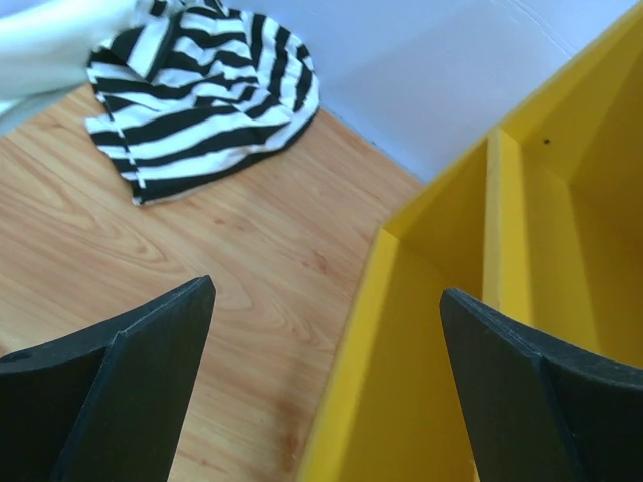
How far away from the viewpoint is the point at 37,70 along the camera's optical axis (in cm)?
33.8

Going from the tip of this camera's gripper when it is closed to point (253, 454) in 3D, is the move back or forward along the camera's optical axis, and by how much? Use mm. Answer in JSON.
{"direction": "forward", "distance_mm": 142}

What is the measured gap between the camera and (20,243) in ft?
0.914

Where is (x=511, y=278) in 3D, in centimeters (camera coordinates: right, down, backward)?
(10.9, 2.0, -23.0)

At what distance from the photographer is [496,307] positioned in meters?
0.215

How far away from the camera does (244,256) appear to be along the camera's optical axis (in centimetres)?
37.3

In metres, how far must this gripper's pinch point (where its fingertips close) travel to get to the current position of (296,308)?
0.231

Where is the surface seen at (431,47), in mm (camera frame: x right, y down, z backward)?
(133, -252, -498)

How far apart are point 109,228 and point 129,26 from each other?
219 mm

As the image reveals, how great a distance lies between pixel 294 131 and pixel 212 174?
14.4cm

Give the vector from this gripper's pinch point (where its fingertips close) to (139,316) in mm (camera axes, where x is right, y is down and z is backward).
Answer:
(-49, 1, 46)

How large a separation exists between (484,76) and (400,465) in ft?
1.517

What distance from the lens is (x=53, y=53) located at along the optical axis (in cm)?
34.2

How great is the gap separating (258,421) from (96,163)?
10.18 inches

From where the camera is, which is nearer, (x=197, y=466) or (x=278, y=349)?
(x=197, y=466)

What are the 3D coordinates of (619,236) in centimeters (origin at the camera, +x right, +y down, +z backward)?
(27.3, -0.8, -36.3)

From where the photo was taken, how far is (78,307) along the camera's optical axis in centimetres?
27.8

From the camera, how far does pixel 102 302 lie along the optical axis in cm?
28.8

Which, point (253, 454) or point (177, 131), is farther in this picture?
point (177, 131)

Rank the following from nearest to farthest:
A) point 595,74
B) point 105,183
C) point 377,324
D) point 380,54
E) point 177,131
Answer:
1. point 595,74
2. point 105,183
3. point 177,131
4. point 377,324
5. point 380,54

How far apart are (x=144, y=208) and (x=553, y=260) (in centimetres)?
32.8

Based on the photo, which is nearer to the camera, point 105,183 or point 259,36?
point 105,183

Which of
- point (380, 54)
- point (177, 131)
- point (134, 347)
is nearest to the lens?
point (134, 347)

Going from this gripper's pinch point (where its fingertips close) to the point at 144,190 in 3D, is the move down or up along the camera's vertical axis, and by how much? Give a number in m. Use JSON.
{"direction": "up", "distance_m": 0.064}

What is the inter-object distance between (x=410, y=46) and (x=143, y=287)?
43.2cm

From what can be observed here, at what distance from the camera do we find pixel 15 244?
277mm

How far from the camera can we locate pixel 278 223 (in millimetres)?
414
